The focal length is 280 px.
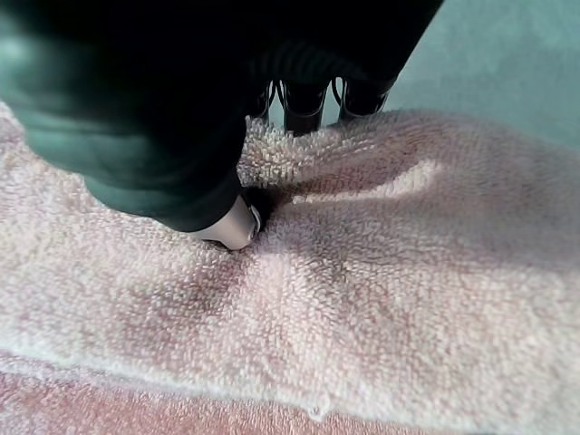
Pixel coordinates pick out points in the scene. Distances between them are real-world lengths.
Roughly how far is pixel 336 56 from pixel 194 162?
0.150ft

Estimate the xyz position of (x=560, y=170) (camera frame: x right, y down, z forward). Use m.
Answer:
(0.134, -0.028, 0.134)

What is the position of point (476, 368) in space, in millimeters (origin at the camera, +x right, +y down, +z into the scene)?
(73, 50, 105)

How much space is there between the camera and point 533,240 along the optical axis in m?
0.123

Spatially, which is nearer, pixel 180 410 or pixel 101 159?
pixel 101 159

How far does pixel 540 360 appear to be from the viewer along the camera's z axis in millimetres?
110

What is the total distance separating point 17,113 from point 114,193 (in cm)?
2.1

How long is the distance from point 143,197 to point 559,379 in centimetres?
16.1

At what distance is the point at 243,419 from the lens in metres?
0.098

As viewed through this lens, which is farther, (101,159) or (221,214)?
(221,214)

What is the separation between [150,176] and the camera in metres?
0.061

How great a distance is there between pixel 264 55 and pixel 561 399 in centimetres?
15.9

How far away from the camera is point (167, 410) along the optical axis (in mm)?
102

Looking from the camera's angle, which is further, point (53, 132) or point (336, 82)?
point (336, 82)

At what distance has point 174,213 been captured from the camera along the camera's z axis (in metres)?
0.075

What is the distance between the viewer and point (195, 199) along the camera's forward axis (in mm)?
73

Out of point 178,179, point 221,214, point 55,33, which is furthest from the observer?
point 221,214

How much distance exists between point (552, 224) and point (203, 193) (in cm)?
15.2

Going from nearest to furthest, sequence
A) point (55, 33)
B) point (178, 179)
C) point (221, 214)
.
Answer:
point (55, 33) < point (178, 179) < point (221, 214)

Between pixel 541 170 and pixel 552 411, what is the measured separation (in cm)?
10.3

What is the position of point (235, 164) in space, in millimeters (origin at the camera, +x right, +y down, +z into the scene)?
(-11, -18, 78)

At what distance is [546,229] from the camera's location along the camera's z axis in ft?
0.413

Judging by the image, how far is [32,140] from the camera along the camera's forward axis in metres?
0.055
